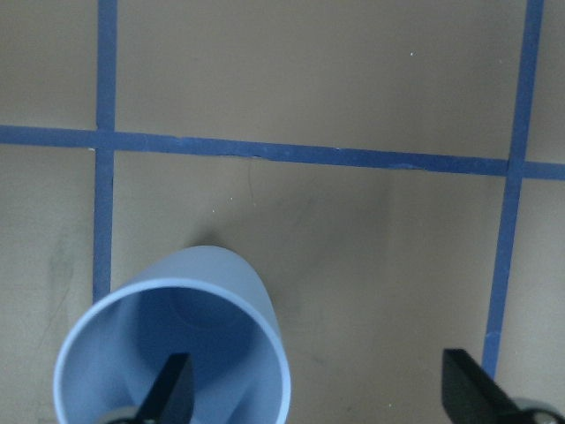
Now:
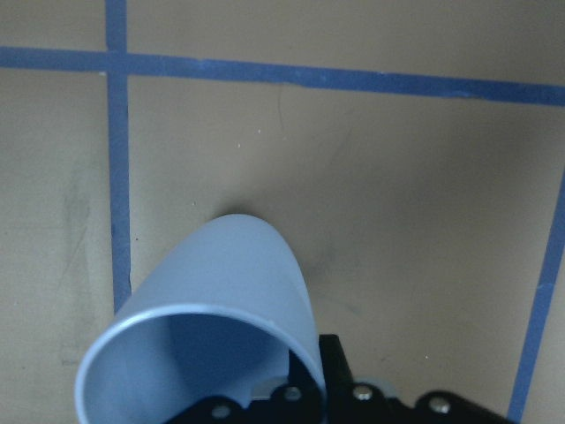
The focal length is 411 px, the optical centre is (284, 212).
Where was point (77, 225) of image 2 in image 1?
[60, 286]
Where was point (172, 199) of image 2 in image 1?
[151, 260]
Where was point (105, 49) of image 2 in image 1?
[95, 128]
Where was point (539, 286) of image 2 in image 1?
[488, 334]
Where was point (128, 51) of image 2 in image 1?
[115, 130]
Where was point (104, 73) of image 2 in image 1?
[93, 149]
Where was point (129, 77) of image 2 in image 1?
[115, 152]
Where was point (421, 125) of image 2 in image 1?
[373, 193]
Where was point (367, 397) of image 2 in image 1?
on the gripper
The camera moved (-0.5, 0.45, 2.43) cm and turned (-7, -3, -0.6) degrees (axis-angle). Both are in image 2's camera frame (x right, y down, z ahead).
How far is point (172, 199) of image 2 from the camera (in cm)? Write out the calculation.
Same point in image 1: (151, 260)
Lens distortion: small
Without the rotation = (151, 260) rotated by (7, 3, 0.6) degrees = (175, 208)
Parallax in y = 208 − 199 = 9 px, too small to triangulate
Depth by eye ≈ 21.4 cm
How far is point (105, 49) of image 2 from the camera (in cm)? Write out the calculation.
Same point in image 1: (95, 128)
Lens distortion: small
Without the rotation = (95, 128) rotated by (7, 3, 0.6) degrees = (116, 75)
Parallax in y = 75 − 49 = 26 px
Pixels from centre = 75 − 212 = -137 px
Depth = (focal length × move down − pixels from centre × move ahead) / parallax = (411 × 0.45 − (-137) × 2.43) / 26 = (184.95 − (-332.91)) / 26 = 517.86 / 26 = 19.9 cm
